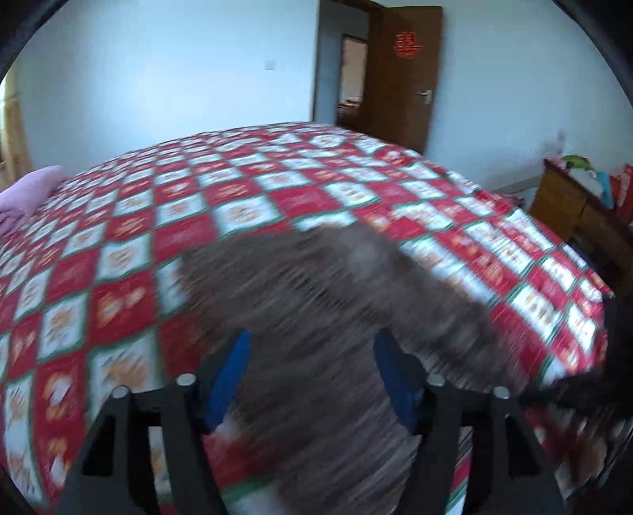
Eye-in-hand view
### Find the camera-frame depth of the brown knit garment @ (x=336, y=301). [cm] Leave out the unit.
22.1

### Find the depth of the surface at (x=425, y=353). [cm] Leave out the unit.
18.3

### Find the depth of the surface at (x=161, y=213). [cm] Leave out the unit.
36.8

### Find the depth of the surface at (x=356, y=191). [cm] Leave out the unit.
43.8

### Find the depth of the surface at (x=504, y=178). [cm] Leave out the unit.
139.9

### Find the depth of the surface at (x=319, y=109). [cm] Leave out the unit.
330.6

